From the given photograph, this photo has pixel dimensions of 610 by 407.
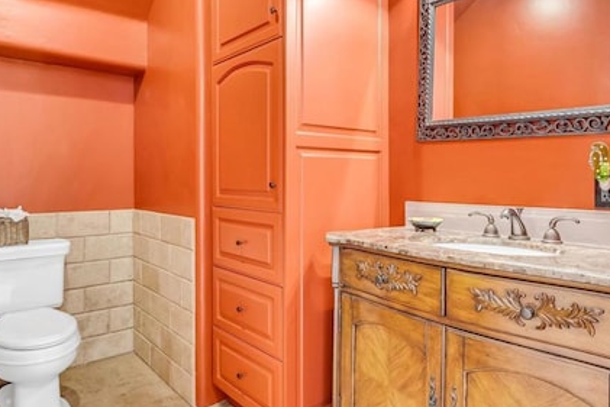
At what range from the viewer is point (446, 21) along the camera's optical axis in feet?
6.18

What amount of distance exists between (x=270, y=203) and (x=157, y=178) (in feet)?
3.74

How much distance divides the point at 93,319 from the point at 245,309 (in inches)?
54.0

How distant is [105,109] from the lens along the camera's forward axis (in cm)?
280

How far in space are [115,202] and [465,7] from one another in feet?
7.81

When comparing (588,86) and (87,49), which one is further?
(87,49)

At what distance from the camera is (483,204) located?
1801mm

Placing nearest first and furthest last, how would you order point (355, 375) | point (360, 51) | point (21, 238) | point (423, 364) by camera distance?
point (423, 364) < point (355, 375) < point (360, 51) < point (21, 238)

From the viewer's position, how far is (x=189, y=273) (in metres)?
2.29

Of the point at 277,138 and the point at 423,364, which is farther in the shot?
the point at 277,138

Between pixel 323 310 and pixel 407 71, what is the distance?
117 centimetres

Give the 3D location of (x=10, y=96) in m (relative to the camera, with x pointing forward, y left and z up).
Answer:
(2.45, 1.76, 0.64)

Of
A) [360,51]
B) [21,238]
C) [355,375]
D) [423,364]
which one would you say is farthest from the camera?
[21,238]

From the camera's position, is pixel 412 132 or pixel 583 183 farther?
pixel 412 132

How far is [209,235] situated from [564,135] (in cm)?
161

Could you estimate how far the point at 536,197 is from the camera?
1644mm

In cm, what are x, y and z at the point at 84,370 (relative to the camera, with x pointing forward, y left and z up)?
(265, 136, -102)

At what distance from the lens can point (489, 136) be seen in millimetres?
1758

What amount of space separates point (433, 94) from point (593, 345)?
48.2 inches

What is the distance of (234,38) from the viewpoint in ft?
6.45

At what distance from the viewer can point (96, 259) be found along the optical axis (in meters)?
2.78

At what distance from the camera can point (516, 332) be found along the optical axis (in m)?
1.14

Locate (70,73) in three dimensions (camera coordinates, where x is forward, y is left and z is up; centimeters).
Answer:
(264, 151, 84)
